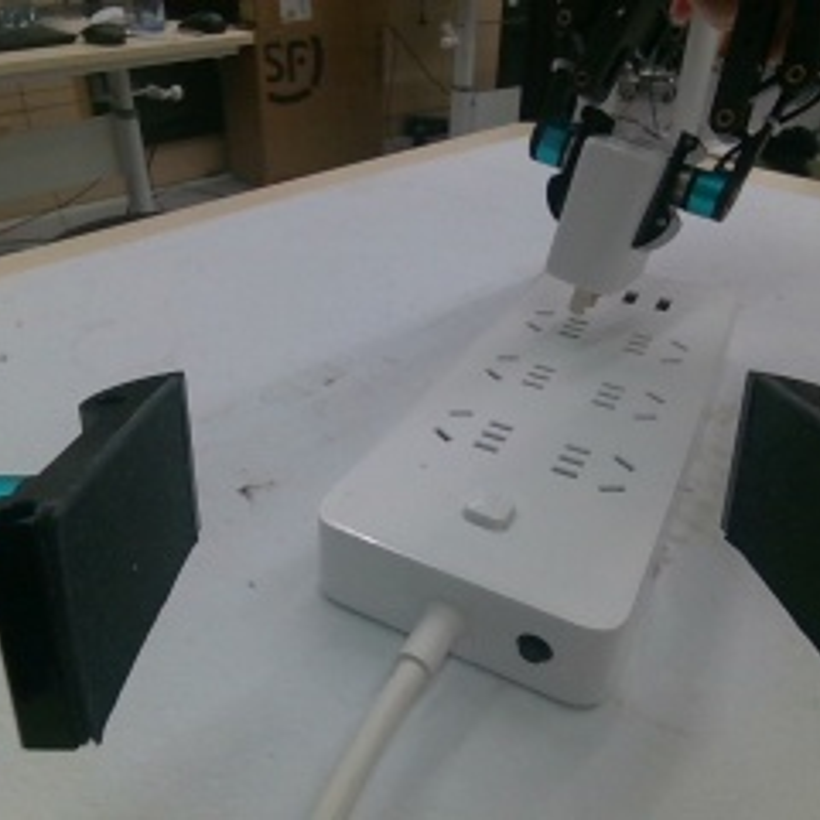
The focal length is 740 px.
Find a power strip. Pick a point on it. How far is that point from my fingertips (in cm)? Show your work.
Where the fingertips would meet: at (460, 459), depth ~ 11.4 cm
Power strip: at (493, 517), depth ~ 19.8 cm
Ahead = object depth - fingertip depth = 19.8 - 11.4 = 8.4 cm
Right of the fingertips ~ 1.6 cm
Down from the fingertips ~ 2.1 cm
Total distance = sqrt(ahead**2 + right**2 + down**2) = sqrt(8.4**2 + 1.6**2 + 2.1**2) = 8.8 cm
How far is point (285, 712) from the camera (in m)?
0.186
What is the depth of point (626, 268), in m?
0.261
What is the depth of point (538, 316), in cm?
30.5
